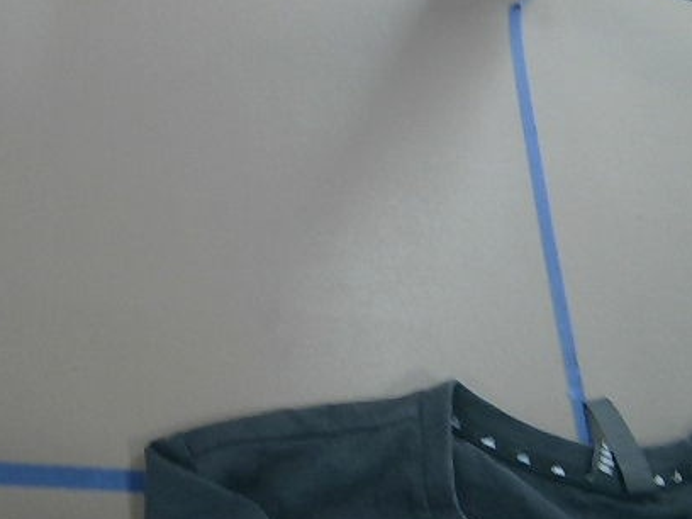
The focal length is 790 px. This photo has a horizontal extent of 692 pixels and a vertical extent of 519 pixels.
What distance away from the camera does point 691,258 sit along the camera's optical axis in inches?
20.80

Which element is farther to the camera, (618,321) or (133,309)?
(618,321)

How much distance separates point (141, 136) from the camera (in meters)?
0.426

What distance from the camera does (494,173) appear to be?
50.2cm

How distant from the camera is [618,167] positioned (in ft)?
1.786

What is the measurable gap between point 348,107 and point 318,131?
29mm

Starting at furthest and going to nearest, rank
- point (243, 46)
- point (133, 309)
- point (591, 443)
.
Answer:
1. point (243, 46)
2. point (591, 443)
3. point (133, 309)

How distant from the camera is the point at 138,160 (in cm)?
41.8

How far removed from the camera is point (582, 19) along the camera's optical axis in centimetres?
60.1

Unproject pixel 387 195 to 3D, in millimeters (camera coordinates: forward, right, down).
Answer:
(466, 24, -37)

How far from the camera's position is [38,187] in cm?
39.1

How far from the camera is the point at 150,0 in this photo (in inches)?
18.53

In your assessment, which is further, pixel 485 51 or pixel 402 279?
pixel 485 51

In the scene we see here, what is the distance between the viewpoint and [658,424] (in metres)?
0.459

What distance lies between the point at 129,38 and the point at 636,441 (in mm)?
367

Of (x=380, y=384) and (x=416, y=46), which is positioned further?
(x=416, y=46)

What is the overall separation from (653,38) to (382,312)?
0.344m

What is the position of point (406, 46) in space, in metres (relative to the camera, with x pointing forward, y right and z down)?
(0.526, 0.038, -0.137)

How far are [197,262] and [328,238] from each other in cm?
7.6

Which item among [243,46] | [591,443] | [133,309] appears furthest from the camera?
[243,46]

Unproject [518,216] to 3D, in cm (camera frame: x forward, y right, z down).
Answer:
(49.3, 10.5, -2.6)

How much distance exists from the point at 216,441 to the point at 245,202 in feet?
0.442
